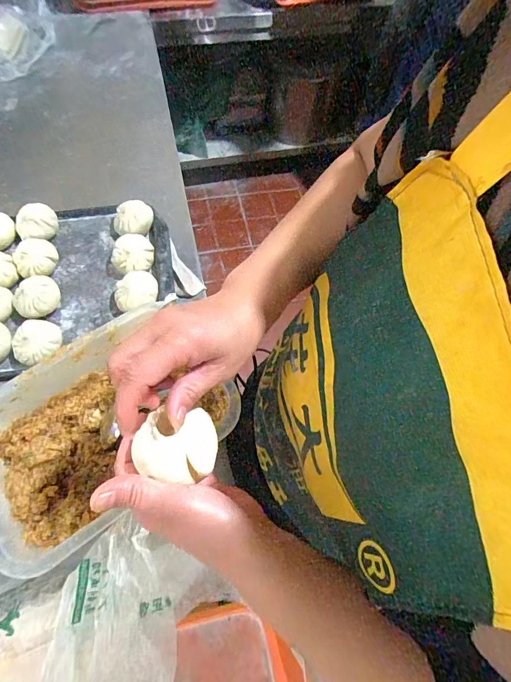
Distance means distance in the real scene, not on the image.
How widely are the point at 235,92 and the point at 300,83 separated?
0.828 feet

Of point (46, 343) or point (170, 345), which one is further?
point (46, 343)

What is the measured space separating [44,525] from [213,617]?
21.4cm

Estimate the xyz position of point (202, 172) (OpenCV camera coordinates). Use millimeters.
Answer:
(-228, -714, 1536)

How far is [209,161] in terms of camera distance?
1517 mm

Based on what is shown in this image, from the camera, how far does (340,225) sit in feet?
1.024

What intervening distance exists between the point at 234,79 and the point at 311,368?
132.6cm

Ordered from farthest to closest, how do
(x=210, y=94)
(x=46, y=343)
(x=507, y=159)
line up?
(x=210, y=94)
(x=46, y=343)
(x=507, y=159)

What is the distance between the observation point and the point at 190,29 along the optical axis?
100.0 centimetres

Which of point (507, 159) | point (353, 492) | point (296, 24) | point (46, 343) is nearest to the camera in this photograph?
point (507, 159)

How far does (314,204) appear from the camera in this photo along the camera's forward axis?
34.0 centimetres

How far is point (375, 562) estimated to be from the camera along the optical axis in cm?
22.6

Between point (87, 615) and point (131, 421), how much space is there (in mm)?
251

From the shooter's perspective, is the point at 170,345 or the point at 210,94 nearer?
the point at 170,345

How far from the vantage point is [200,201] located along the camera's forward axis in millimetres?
1584

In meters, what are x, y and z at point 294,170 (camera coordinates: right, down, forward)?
(0.179, -0.801, 1.733)

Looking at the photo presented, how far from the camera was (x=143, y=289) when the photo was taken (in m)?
0.587

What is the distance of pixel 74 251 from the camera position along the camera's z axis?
63.2 centimetres

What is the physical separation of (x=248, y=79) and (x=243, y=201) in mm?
478

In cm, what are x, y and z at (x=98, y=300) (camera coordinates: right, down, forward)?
(-26.0, -6.7, 60.6)

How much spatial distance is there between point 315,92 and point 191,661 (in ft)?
5.462

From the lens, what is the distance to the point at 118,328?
44.5cm

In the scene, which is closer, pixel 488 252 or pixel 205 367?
pixel 488 252
